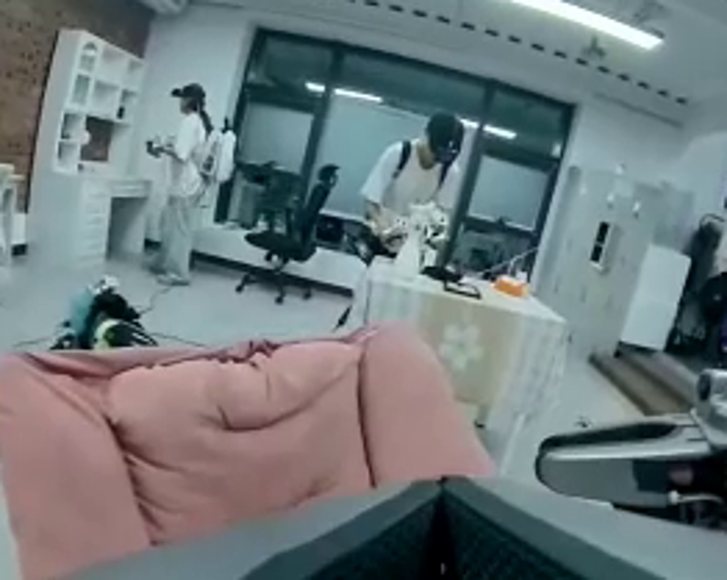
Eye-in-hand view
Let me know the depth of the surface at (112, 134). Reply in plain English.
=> The depth is 3.56 meters.
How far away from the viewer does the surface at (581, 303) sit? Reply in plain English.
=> The surface at (581, 303) sits about 3.61 meters away.
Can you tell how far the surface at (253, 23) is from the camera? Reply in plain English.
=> I'd estimate 3.77 meters.
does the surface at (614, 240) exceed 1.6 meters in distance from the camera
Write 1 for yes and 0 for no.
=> 1
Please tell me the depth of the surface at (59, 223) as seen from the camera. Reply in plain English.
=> It's roughly 2.95 meters from the lens.
